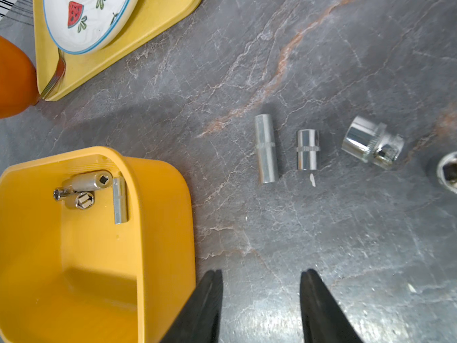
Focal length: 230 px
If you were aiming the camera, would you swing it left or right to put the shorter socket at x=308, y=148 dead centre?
right
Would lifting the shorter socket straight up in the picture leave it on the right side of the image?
yes
